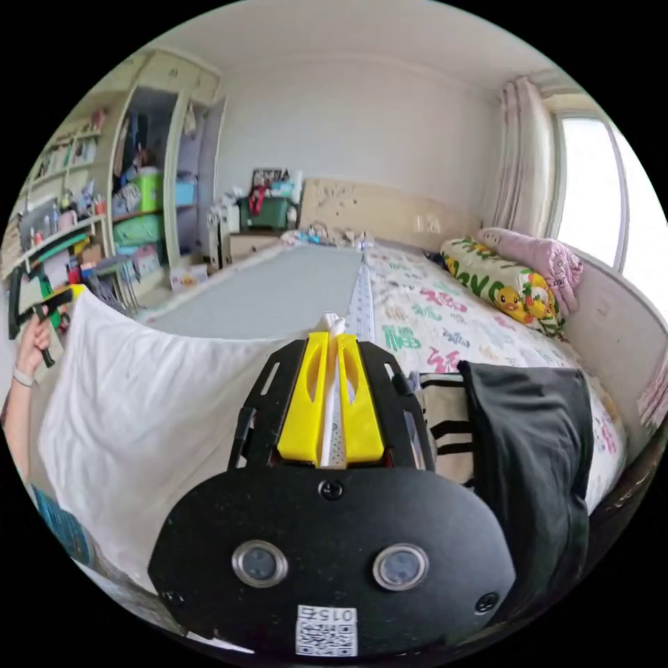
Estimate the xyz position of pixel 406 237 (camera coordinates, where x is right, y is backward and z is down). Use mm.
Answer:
(742, -1819, -1044)

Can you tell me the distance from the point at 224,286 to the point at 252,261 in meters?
0.355

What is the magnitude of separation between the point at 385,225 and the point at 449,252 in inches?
30.62

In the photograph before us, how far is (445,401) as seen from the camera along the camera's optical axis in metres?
0.179

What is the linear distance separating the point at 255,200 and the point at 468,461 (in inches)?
82.33

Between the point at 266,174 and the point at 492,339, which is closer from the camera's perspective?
the point at 492,339

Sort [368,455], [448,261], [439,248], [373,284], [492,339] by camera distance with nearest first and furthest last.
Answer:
[368,455]
[492,339]
[373,284]
[448,261]
[439,248]

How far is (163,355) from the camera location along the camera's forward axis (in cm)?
26.3

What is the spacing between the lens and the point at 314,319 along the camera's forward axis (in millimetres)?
457

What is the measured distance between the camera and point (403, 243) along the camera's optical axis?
184.7cm

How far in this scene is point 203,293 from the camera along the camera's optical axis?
1.599ft

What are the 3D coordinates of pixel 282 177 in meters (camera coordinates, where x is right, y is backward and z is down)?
(-0.524, -1.556, -1.612)

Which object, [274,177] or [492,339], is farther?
[274,177]

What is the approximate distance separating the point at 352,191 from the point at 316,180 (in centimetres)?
37.4

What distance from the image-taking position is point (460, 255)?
3.786 ft

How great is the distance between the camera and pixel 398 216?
172.3cm

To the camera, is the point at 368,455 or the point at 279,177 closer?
the point at 368,455

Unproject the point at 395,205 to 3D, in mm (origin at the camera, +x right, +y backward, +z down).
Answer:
(613, -1670, -1333)

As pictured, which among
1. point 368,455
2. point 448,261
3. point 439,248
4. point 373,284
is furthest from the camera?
point 439,248

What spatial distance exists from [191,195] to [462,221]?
3.129 metres

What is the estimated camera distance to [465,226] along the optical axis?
1682 millimetres

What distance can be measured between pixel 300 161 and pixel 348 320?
81.56 inches

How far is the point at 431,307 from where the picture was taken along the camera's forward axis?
64.1 centimetres
